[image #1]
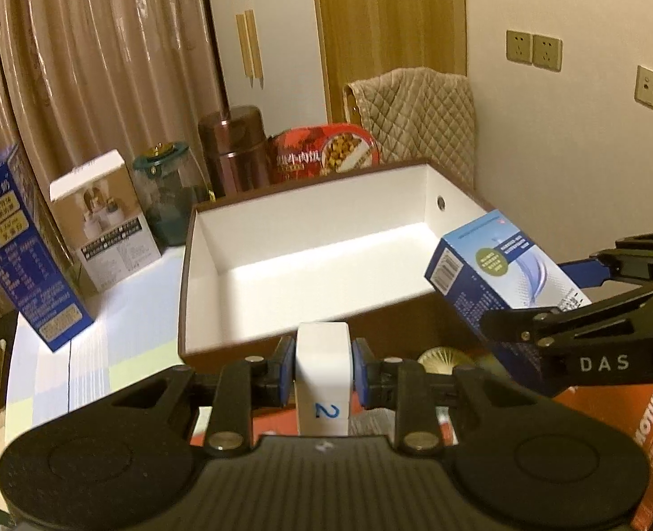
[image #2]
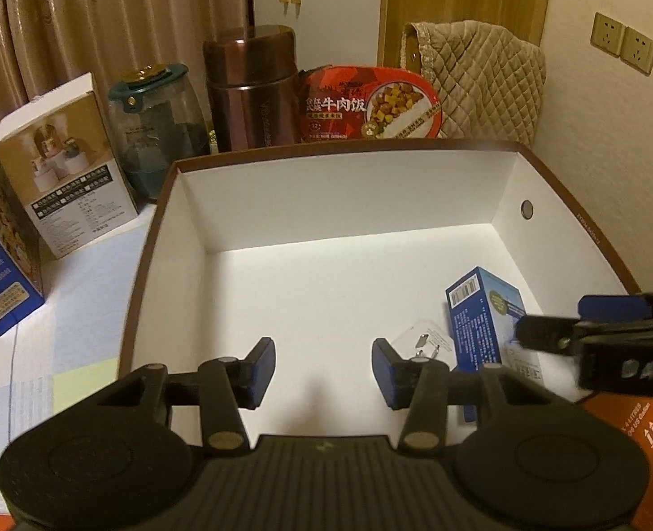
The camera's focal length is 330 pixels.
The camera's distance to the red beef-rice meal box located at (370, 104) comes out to 0.417 meters.
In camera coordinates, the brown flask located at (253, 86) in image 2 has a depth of 0.325 meters.
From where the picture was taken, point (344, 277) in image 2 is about 0.325 meters away.
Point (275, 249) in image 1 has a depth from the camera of 0.486 meters.
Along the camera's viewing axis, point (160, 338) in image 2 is 0.189 meters out.
